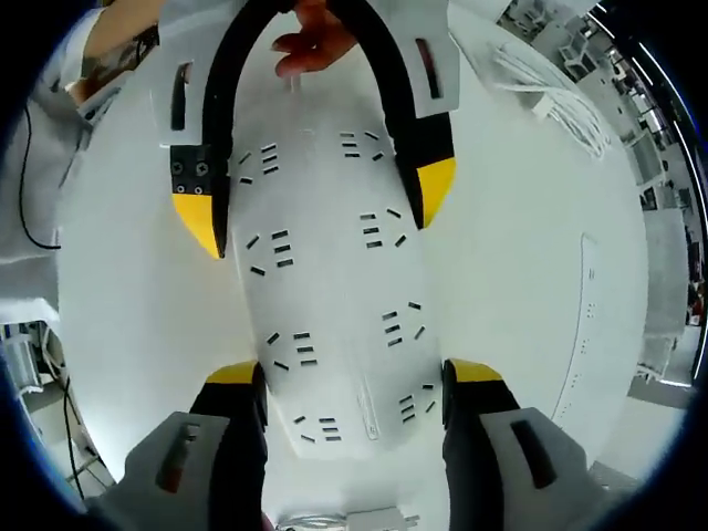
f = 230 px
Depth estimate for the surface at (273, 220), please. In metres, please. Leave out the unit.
0.100
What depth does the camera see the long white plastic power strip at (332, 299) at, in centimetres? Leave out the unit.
9.8
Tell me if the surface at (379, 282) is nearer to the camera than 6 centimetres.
No
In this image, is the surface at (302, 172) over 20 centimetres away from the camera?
No
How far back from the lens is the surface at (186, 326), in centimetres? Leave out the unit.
11.5
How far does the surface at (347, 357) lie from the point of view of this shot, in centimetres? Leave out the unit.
9.9
